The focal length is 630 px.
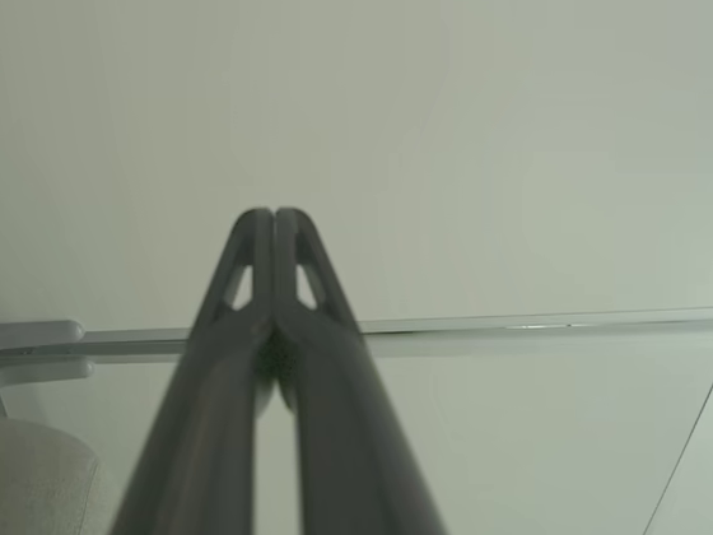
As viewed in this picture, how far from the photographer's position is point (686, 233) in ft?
2.942

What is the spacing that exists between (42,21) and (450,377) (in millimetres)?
769

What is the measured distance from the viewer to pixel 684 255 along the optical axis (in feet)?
3.036

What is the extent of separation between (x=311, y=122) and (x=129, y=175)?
23.7 centimetres

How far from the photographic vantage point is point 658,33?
2.289 feet

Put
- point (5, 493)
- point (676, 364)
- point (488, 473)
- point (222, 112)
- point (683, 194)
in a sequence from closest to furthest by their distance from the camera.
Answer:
point (5, 493) < point (222, 112) < point (683, 194) < point (676, 364) < point (488, 473)

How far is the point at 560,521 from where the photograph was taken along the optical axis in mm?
1315

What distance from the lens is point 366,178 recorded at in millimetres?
784

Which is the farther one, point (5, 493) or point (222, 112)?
point (222, 112)

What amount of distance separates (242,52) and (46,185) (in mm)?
307

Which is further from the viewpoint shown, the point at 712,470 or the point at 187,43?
the point at 712,470

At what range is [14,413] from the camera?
101.2 cm

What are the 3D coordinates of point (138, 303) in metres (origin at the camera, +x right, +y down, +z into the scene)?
(-0.314, 0.053, 0.884)

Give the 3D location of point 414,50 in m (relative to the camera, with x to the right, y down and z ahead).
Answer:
(0.066, -0.243, 0.680)

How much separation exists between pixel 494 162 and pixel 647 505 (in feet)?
2.838

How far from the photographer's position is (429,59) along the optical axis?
2.258 feet

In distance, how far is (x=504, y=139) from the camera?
767 millimetres

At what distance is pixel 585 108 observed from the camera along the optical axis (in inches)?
29.59

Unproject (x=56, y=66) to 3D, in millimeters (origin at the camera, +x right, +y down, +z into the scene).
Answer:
(-333, -222, 639)

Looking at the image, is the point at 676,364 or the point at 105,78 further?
the point at 676,364

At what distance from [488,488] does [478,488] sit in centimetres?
1.9

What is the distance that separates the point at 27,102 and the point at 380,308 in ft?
1.814

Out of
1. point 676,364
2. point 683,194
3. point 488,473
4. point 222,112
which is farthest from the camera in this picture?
point 488,473
